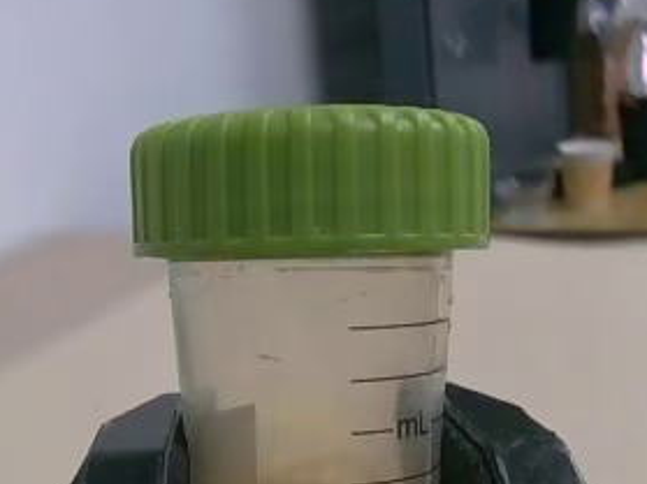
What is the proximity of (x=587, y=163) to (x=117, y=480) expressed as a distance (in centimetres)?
120.3

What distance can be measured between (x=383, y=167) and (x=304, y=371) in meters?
0.018

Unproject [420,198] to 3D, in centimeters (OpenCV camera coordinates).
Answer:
(0.8, -0.3, 7.7)

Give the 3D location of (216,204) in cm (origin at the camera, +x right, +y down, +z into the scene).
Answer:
(-0.9, -0.3, 7.5)

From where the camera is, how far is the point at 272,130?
74 millimetres

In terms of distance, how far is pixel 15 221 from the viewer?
0.762 m

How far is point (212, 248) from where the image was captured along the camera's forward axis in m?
0.076

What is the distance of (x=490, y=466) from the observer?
0.255 ft

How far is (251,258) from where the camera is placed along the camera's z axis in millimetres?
76

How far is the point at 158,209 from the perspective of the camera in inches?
3.10

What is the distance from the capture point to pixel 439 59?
1.116m

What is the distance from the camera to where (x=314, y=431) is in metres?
0.079

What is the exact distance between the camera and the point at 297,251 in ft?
0.245

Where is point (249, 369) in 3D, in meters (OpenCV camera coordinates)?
(-0.007, 0.011, 0.080)
